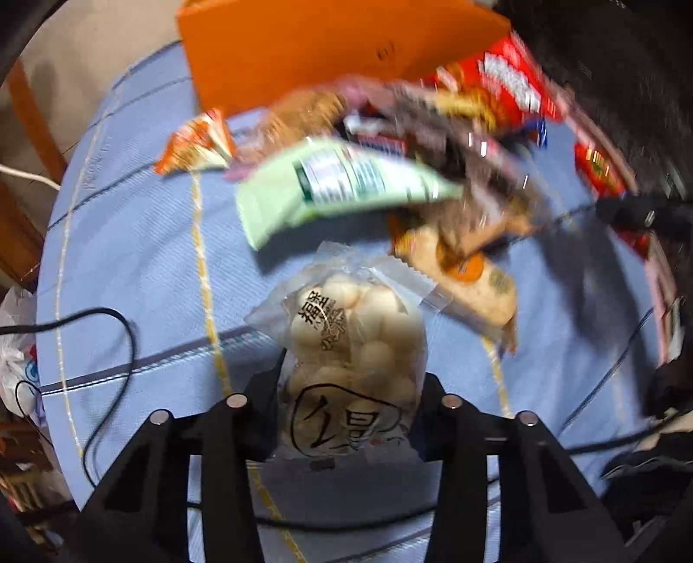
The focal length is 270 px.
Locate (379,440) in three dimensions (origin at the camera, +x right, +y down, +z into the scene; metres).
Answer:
(0.012, 0.053, 0.080)

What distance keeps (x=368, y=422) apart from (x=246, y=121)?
23.3 cm

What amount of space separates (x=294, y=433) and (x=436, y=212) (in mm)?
126

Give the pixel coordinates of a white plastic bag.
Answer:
(15, 347)

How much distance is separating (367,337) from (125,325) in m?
0.158

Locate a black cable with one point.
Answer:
(133, 347)

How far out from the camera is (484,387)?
0.459 feet

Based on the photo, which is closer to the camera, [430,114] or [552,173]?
[430,114]

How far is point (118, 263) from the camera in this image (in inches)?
5.62

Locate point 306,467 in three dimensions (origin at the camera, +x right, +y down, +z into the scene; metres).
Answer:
(-0.020, 0.099, 0.121)

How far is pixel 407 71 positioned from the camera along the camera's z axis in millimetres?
195

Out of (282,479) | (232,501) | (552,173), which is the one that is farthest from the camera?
(552,173)

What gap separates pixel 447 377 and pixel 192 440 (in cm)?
13.3

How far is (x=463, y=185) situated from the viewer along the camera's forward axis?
0.132 metres

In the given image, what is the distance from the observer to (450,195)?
12.8cm

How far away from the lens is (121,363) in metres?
0.124

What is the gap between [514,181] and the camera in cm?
12.6

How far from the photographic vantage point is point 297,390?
0.077 meters

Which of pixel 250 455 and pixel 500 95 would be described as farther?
pixel 500 95
